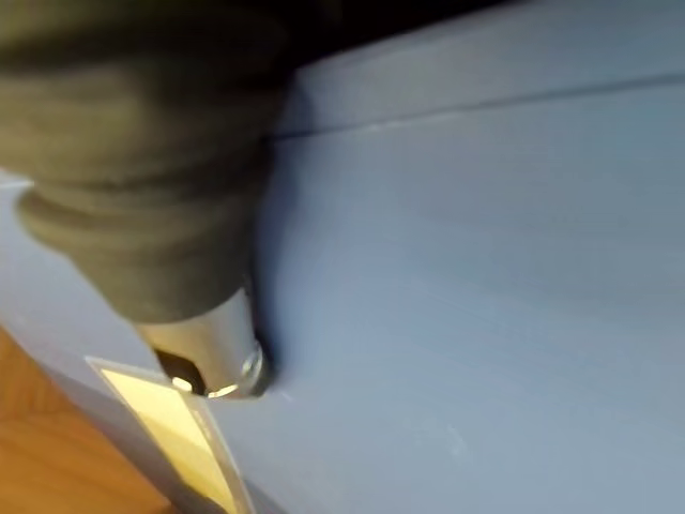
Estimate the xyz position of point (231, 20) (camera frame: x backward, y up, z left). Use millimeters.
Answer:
(-37, 28, 11)

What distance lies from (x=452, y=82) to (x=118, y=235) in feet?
0.162

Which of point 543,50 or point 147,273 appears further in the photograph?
point 147,273

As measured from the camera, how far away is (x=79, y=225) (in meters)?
0.049

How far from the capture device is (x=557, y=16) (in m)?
0.031

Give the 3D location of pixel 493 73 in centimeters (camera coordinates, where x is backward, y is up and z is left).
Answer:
(-3.6, 2.2, -1.8)

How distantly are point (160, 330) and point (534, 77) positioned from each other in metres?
0.070

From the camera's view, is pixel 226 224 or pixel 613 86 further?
pixel 226 224

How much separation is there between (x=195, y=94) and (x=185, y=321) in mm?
41

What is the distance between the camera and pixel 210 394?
0.083m

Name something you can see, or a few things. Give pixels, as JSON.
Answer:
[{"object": "pale label", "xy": [171, 424]}]

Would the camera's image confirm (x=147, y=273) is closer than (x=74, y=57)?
No

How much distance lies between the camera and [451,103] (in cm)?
4.0

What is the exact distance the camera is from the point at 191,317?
2.41 inches

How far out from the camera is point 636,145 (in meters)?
0.034

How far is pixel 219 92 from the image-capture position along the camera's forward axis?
1.55 inches

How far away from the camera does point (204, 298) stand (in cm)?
6.0
